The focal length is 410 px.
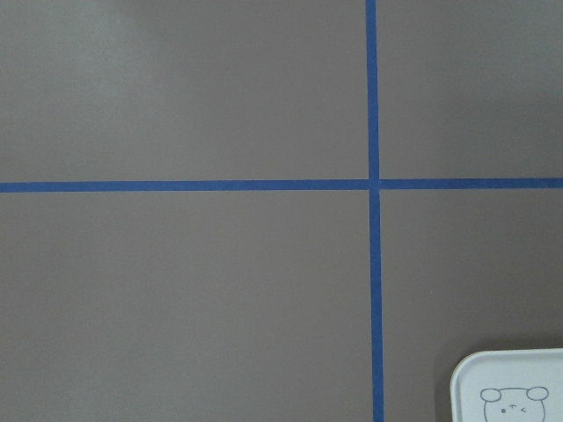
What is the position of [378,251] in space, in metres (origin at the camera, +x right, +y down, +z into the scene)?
(0.091, 0.036, 0.386)

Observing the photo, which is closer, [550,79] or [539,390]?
[539,390]

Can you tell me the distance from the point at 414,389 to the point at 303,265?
15.0 cm

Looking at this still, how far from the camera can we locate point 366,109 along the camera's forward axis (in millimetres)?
399

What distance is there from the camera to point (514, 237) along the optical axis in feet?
1.245

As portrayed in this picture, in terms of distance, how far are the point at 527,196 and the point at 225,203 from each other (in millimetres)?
285

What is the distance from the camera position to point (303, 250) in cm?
39.0

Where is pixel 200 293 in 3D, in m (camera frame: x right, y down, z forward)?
(-0.078, 0.077, 0.393)

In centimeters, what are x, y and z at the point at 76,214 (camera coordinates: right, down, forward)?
(-20.5, 0.1, 40.7)

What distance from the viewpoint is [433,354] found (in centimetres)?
37.4

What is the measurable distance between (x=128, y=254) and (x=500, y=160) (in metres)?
0.368

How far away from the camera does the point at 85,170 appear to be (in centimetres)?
41.0

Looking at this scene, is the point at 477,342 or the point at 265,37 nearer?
the point at 477,342

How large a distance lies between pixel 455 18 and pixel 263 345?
1.208 feet

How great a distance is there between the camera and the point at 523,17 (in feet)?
1.304

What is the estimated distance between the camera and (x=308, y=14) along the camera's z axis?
411 mm

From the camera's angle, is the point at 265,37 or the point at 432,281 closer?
the point at 432,281

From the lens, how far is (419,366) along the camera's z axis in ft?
1.228

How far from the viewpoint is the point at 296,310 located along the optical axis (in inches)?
15.19

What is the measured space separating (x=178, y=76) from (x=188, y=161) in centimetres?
8.8
